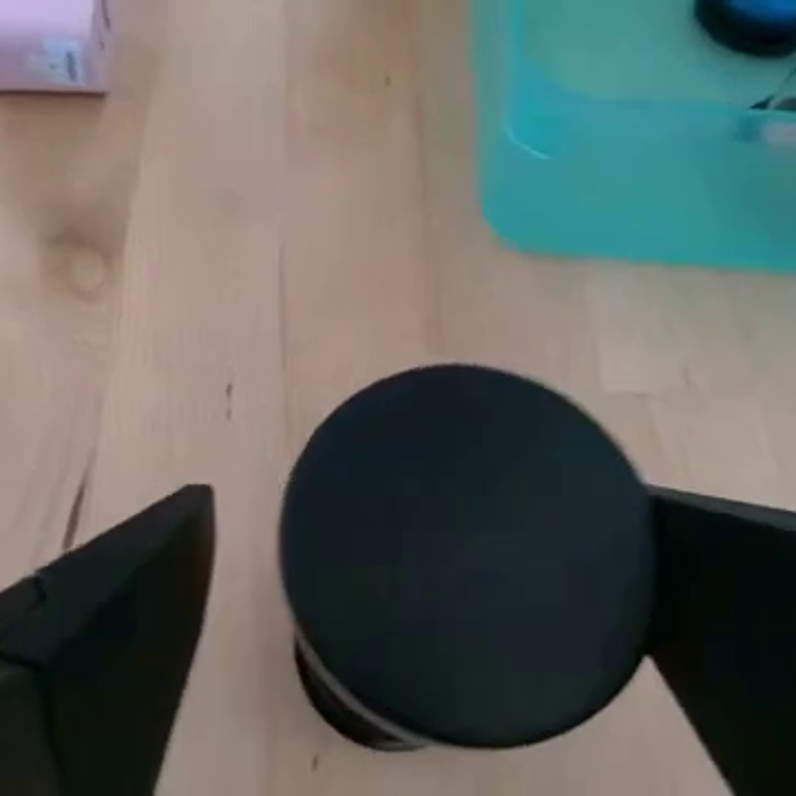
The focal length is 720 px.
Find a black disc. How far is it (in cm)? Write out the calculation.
Position in the image: (469, 542)
Opposite edges: (467, 368), (467, 746)
Size in the image = 746 - 368 = 378 px
Physical size ~ 4.4 cm
Distance from the camera = focal length * physical size / size in the image = 720 * 4.4 / 378 = 8.4 cm
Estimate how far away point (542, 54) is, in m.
0.270
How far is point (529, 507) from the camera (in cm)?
8.6
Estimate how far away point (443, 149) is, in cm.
24.5
